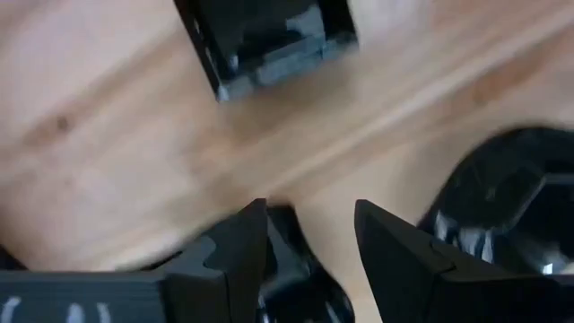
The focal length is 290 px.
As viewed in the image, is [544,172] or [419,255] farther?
[544,172]

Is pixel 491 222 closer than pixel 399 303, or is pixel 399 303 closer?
pixel 399 303

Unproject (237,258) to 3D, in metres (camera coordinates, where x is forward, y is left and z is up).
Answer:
(0.063, 0.011, -0.021)

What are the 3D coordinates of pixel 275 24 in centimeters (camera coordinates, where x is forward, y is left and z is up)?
(11.9, 0.6, 5.7)

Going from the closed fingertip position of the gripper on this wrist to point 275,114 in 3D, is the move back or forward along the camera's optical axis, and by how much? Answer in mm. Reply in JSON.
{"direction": "forward", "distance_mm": 30}

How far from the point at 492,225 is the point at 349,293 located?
0.088m

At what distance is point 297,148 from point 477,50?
0.322 feet

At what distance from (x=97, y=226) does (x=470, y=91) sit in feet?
0.663

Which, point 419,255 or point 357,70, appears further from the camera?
point 357,70

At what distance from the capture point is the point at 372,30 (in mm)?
132

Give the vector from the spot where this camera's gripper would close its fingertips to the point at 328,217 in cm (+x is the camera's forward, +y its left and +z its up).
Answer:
(5.0, -1.1, -1.0)

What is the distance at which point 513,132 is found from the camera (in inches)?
5.95

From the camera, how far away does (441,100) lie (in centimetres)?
14.4

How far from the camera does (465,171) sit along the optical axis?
0.155 m

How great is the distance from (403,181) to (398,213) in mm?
19

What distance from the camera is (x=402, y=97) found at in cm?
14.2

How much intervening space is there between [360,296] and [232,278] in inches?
5.55

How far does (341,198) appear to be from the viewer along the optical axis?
15.7 centimetres

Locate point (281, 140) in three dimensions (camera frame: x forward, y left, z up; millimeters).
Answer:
(144, 4, 12)

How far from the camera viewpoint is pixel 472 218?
0.505 feet

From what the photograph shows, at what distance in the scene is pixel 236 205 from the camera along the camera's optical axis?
0.151 m

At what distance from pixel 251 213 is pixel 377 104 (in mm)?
88

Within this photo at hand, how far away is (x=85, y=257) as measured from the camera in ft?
0.508

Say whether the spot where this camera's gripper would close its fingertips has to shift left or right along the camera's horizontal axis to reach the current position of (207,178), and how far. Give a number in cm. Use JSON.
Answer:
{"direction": "left", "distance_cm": 5.1}

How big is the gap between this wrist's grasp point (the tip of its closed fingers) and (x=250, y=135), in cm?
5.4
